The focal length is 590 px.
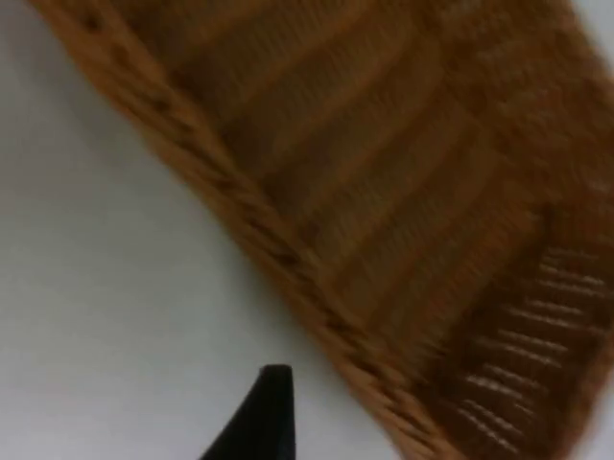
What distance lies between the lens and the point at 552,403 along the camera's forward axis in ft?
0.760

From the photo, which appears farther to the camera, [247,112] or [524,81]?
[524,81]

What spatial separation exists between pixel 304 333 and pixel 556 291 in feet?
0.424

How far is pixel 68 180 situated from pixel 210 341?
0.076m

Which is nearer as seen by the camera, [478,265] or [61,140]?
[61,140]

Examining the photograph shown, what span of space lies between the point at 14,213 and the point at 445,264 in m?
0.185

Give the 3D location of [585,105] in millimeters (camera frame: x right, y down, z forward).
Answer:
(131, -64, 284)

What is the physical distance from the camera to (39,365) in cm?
19.1

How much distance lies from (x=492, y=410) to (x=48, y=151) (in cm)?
19.5

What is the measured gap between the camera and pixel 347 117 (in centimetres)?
25.6

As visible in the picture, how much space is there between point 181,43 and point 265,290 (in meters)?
0.099

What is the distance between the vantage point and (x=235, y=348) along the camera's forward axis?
0.225 metres

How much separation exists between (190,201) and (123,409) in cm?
7.8

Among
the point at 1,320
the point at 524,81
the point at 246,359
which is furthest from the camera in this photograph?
the point at 524,81

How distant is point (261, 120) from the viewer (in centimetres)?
23.3

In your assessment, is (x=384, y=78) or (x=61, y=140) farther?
(x=384, y=78)

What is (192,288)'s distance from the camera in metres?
0.219

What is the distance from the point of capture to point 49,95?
20.2 centimetres

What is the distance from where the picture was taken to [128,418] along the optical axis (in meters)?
0.203

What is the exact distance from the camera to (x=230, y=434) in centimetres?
9.6

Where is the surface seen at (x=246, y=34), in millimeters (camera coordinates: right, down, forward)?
(-25, -81, 232)

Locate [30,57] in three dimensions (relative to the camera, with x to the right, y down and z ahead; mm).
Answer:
(-95, -62, 200)

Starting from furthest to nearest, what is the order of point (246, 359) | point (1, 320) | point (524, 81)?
point (524, 81), point (246, 359), point (1, 320)
